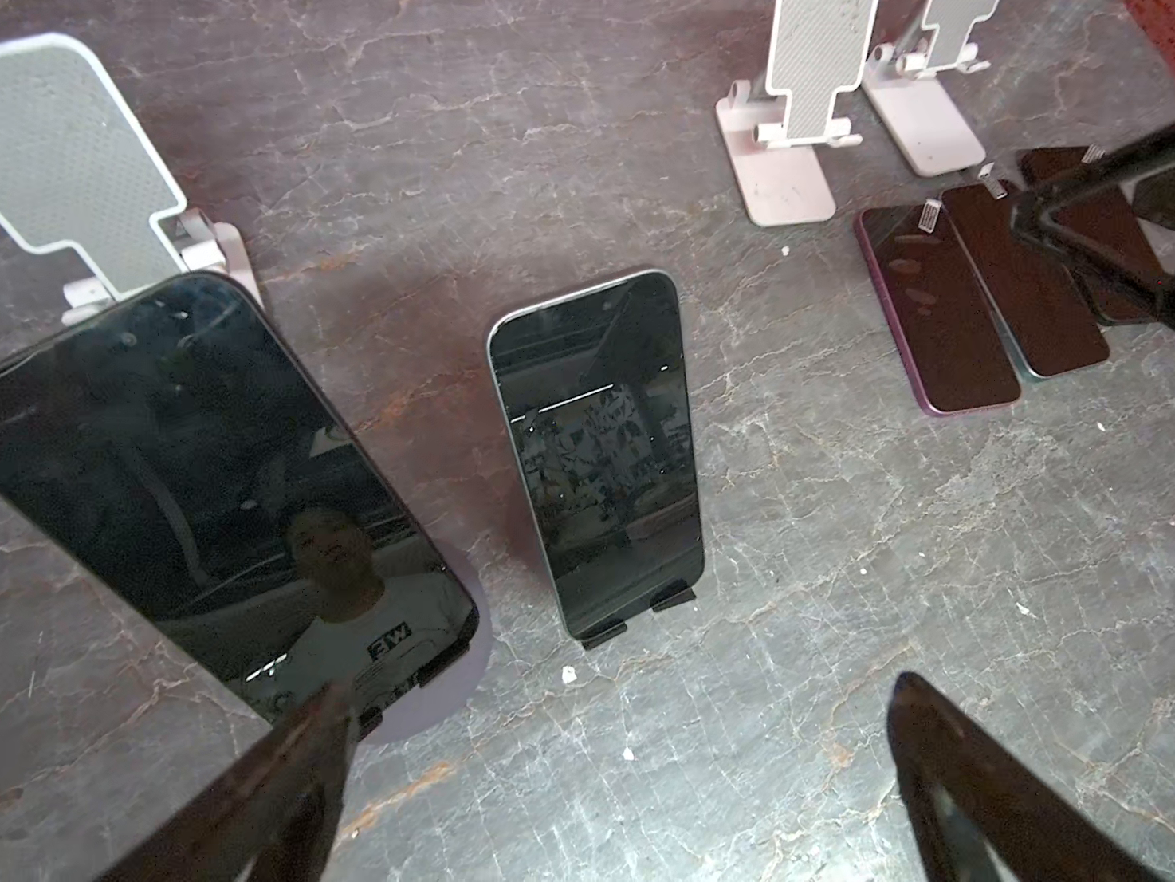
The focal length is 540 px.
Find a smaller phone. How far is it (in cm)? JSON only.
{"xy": [599, 454], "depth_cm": 20.3}
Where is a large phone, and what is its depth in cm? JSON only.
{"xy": [194, 488], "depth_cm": 14.9}
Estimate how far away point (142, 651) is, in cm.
24.5
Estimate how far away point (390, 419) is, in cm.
29.7
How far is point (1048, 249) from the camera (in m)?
0.199
